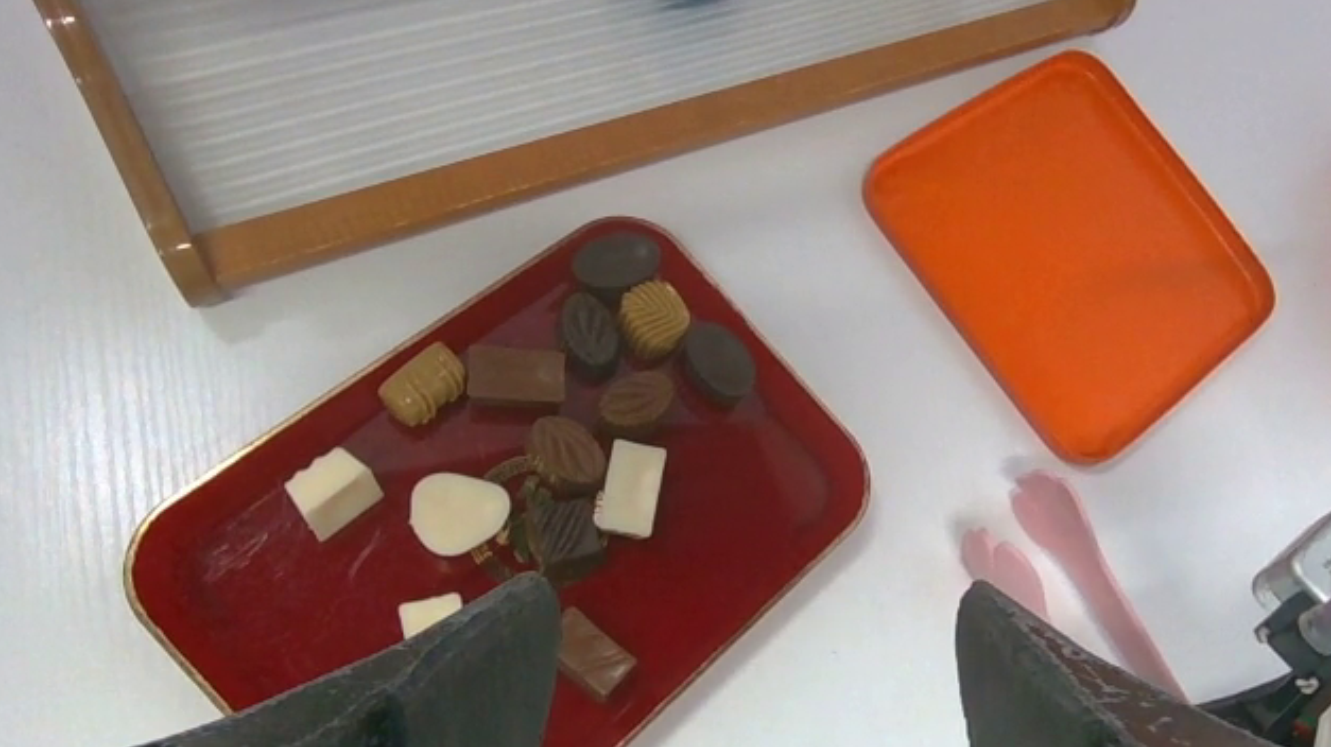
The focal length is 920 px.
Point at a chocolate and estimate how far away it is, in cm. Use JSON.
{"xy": [514, 374], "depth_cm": 35.4}
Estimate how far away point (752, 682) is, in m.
0.370
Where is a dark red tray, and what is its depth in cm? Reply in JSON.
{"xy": [266, 605], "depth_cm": 31.9}
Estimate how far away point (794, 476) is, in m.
0.394
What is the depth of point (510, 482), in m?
0.357
